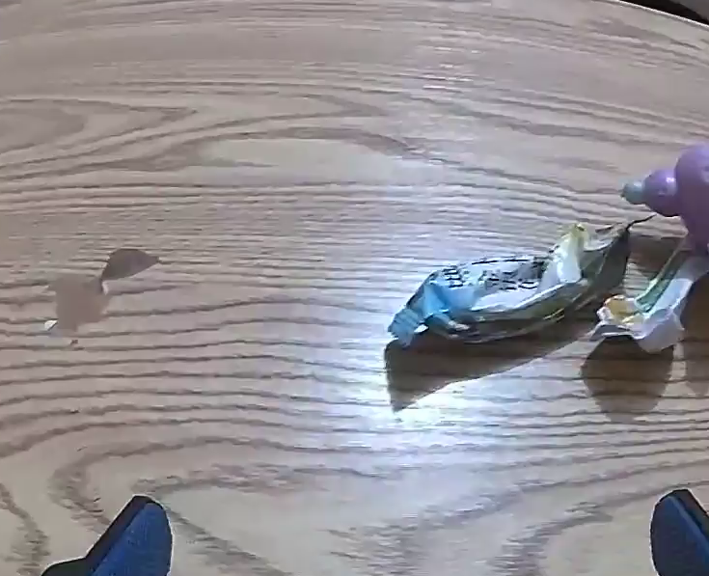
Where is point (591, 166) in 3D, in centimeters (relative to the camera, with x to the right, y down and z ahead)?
(9.9, -5.3, 23.3)

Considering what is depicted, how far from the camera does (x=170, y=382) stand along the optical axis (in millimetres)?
163

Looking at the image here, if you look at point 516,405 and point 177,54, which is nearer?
point 516,405

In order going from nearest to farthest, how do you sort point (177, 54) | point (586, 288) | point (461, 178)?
point (586, 288)
point (461, 178)
point (177, 54)

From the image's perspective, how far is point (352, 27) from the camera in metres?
0.30

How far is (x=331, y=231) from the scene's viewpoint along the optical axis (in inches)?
7.96

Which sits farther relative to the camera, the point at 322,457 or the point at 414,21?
the point at 414,21

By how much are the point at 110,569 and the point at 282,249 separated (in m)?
0.13

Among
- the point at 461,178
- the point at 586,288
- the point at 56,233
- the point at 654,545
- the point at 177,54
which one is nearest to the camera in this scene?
the point at 654,545

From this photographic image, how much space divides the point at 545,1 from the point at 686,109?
12.8 centimetres

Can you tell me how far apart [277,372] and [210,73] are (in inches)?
6.65

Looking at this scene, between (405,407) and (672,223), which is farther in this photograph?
(672,223)

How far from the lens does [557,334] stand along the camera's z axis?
0.584 feet

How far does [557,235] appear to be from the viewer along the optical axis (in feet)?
0.68

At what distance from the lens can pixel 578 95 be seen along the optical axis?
27.0 cm

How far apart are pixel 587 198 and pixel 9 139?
0.839 ft

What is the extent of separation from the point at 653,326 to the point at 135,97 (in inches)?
9.27

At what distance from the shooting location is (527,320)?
0.17 m

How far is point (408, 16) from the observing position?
31.2 cm

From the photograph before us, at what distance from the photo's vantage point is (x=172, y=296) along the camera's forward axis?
183mm

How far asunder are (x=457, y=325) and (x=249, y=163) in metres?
0.11

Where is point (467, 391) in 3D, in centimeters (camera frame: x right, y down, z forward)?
(3.2, 2.9, 16.5)

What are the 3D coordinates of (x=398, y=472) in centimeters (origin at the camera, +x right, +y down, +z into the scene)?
(1.1, 4.8, 14.9)
